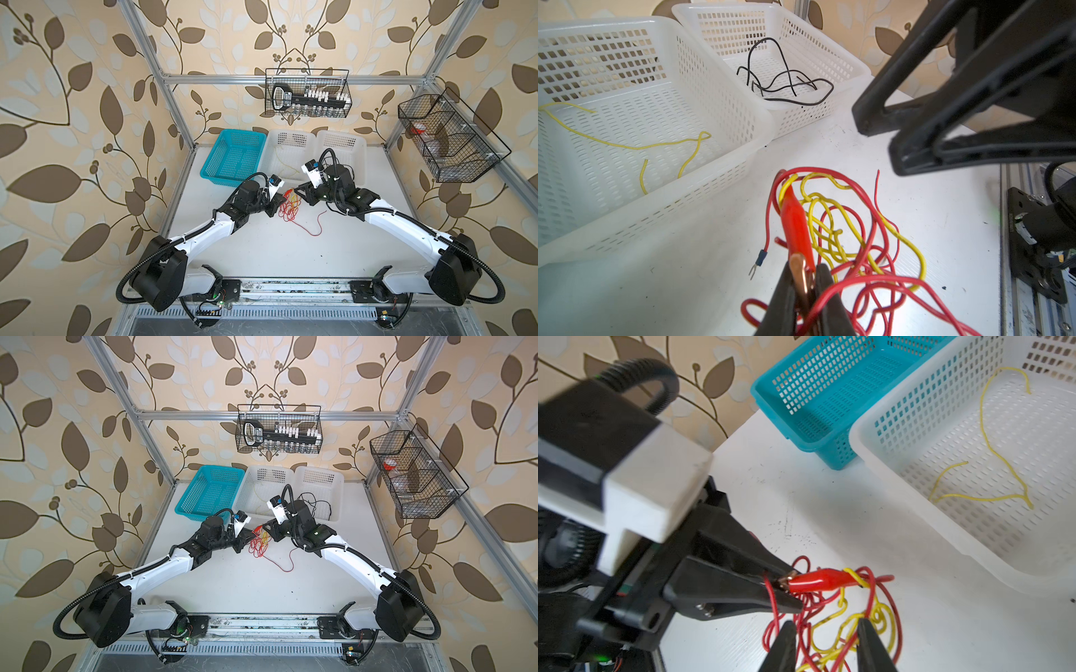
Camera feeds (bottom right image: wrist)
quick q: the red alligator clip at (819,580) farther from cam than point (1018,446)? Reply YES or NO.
NO

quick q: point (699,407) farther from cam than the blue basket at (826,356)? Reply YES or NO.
YES

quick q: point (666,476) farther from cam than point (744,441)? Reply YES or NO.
NO

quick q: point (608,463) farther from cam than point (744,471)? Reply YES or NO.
NO

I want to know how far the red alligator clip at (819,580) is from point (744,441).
Approximately 492mm

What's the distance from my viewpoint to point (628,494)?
Approximately 73mm

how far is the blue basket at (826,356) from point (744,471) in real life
Approximately 295mm

